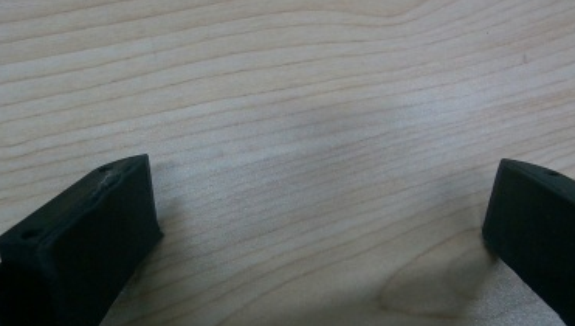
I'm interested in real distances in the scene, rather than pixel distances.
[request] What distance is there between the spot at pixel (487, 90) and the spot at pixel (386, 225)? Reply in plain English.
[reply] The real-world distance between the spot at pixel (487, 90) and the spot at pixel (386, 225) is approximately 6 cm.
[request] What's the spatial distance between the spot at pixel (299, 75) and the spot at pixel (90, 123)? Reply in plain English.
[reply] The actual distance between the spot at pixel (299, 75) and the spot at pixel (90, 123) is close to 7 cm.
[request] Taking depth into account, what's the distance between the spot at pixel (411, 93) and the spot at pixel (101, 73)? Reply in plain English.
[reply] The vector from the spot at pixel (411, 93) to the spot at pixel (101, 73) has a length of 11 cm.
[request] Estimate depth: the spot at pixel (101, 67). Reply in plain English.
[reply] The distance between the lens and the spot at pixel (101, 67) is 12 cm.
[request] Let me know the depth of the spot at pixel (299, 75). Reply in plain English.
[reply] The spot at pixel (299, 75) sits 12 cm from the camera.
